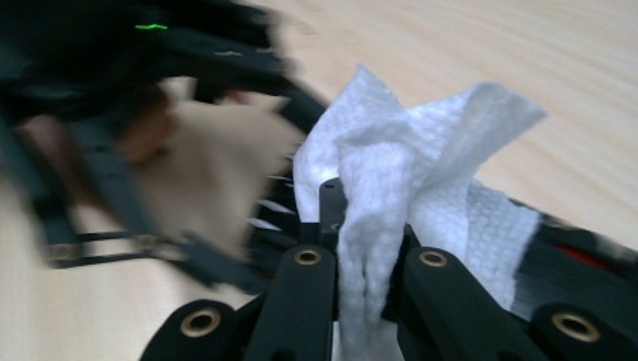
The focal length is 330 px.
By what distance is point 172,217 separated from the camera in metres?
0.175

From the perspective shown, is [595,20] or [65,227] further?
[595,20]

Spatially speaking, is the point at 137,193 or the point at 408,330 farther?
the point at 137,193

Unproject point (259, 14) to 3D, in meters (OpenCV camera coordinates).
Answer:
(-0.025, -0.072, 0.140)

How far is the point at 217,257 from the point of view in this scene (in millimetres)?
112

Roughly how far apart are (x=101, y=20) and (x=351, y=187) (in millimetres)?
100

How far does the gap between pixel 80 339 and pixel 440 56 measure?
0.259 metres

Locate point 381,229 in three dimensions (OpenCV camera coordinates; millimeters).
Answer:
(15, 11, 76)

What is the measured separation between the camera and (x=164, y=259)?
110 millimetres

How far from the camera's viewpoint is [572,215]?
146mm

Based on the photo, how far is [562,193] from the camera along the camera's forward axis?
6.02 inches

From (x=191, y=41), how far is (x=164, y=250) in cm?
7.8

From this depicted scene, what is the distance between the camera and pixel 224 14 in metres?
0.134

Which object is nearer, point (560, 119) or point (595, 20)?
point (560, 119)

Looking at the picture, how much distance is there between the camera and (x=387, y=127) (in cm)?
8.7

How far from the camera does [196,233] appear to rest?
0.167 meters

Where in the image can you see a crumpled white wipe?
(411,188)

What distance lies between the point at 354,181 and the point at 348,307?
30 mm
